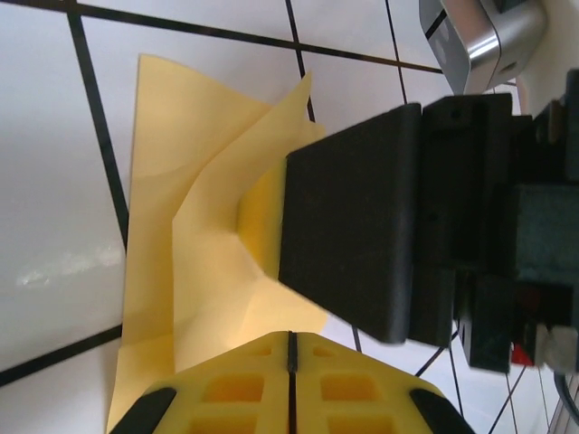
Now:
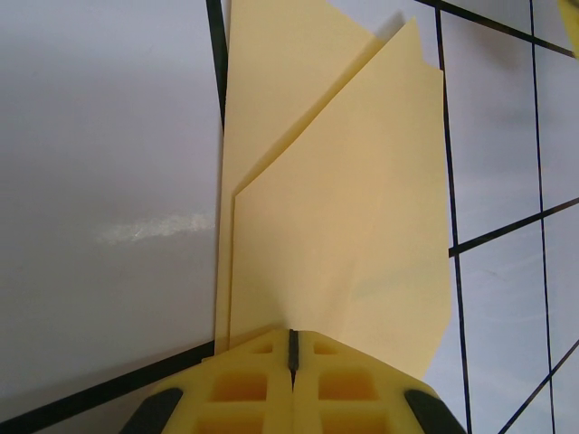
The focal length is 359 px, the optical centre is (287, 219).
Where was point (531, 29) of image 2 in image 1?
[396, 55]
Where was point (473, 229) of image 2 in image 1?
hidden
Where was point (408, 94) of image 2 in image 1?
[275, 120]
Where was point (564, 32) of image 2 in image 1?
[429, 54]
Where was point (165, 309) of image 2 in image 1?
[60, 308]
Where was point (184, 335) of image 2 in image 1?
[79, 327]
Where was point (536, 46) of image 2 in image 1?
[403, 68]
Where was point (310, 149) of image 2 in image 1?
[183, 173]
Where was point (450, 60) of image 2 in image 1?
[315, 88]
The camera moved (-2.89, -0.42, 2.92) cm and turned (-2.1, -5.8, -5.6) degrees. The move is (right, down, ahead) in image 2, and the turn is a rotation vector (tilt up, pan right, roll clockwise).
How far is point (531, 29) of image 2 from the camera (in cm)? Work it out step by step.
Match in image 1: (396, 55)
Lens distortion: small
Corrected for the turn = (396, 55) rotated by (2.1, 5.8, 5.6) degrees = (457, 46)
Parallax in x = 457 - 531 = -74 px
Pixels from centre = 457 - 287 = 170 px
Depth = (focal length × move right - pixels from centre × move ahead) / parallax = (359 × (-2.89) - 170 × 2.92) / (-74) = (-1037.51 - 496.4) / (-74) = -1533.91 / (-74) = 20.7 cm
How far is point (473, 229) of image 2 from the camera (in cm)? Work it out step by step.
Match in image 1: hidden, so can't triangulate
Depth by eye ≈ 16.0 cm
